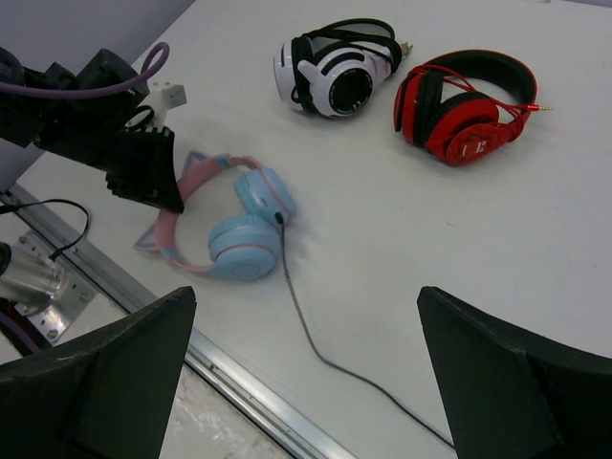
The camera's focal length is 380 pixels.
From the look of it, point (x=135, y=322) is 103 mm from the camera.
Of the two, point (x=72, y=229) and point (x=546, y=272), the farther is point (x=72, y=229).
Point (x=366, y=342) sits 408 mm from the camera.
Comparing point (x=292, y=20) and point (x=170, y=374), the more distant object is point (x=292, y=20).
From where the picture was taken, point (x=187, y=122) is about 632 mm away.
